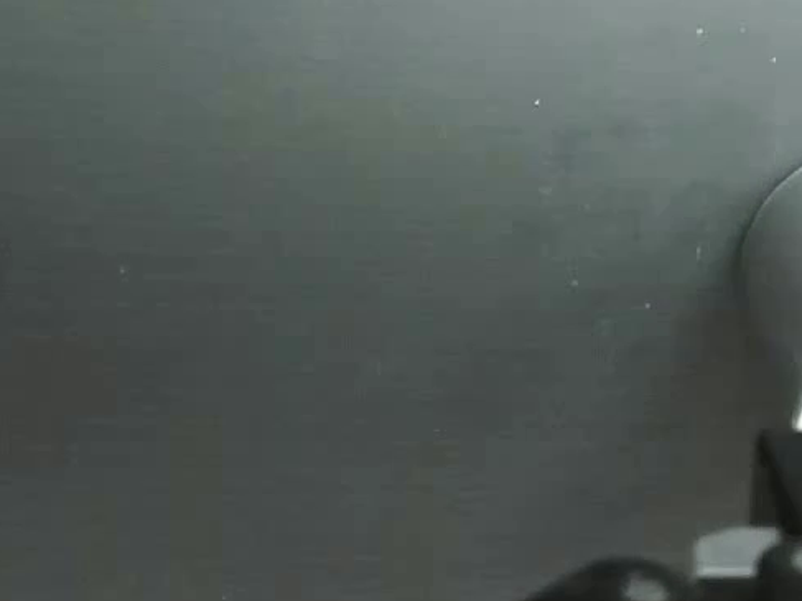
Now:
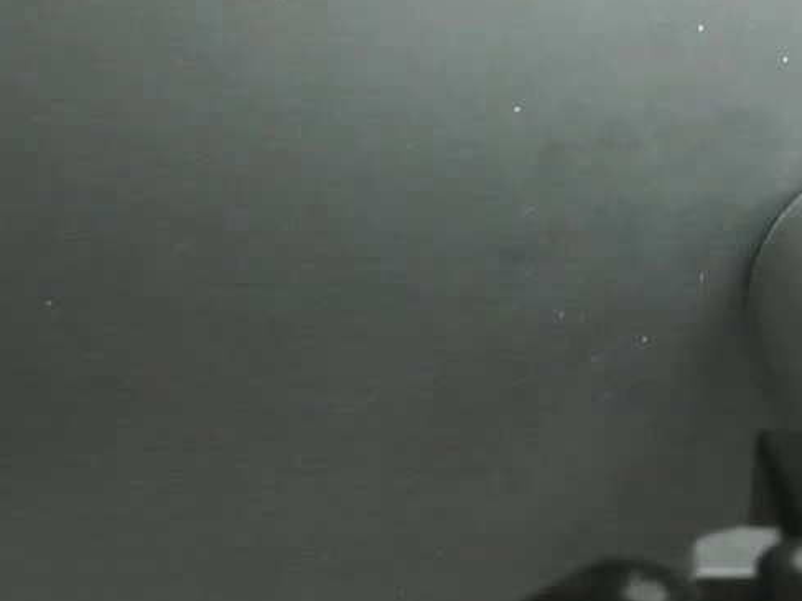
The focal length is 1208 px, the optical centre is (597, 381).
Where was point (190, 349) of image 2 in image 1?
[245, 310]
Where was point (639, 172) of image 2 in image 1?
[644, 157]
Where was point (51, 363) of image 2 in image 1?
[122, 321]
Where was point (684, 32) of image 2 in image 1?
[684, 34]
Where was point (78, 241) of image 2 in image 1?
[147, 213]
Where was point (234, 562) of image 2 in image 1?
[281, 499]
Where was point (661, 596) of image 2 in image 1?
on the gripper
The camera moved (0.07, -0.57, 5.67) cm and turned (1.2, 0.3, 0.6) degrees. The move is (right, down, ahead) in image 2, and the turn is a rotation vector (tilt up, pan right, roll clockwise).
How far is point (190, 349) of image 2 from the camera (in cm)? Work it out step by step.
Match in image 1: (245, 310)
Lens distortion: small
Without the rotation = (245, 310) rotated by (-1.2, -0.3, -0.6) degrees = (238, 339)
Shift in x = 238 - 190 = 48 px
Pixels from centre = 238 - 597 = -359 px
Depth = (focal length × move right - pixels from centre × move ahead) / shift = (1208 × 0.07 - (-359) × 5.67) / 48 = (84.56 - (-2035.53)) / 48 = 2120.09 / 48 = 44.2 cm
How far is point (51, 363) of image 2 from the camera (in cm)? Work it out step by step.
Match in image 1: (122, 321)
Lens distortion: small
Without the rotation = (122, 321) rotated by (-1.2, -0.3, -0.6) degrees = (115, 351)
Shift in x = 115 - 51 = 64 px
Pixels from centre = 115 - 597 = -482 px
Depth = (focal length × move right - pixels from centre × move ahead) / shift = (1208 × 0.07 - (-482) × 5.67) / 64 = (84.56 - (-2732.94)) / 64 = 2817.5 / 64 = 44.0 cm
